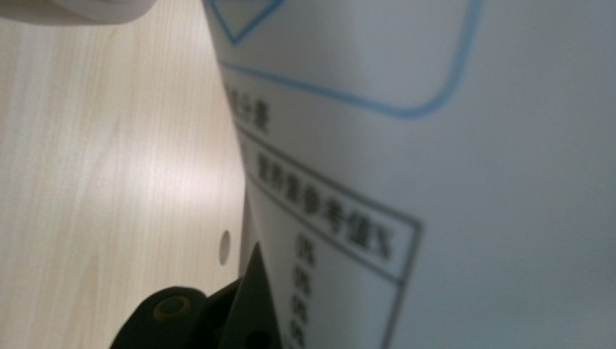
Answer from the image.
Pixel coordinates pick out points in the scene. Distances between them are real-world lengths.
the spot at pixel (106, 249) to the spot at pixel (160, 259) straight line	72 millimetres
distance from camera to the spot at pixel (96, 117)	187 millimetres
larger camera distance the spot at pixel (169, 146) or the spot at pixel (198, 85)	the spot at pixel (198, 85)
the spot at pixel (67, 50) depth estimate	165 millimetres
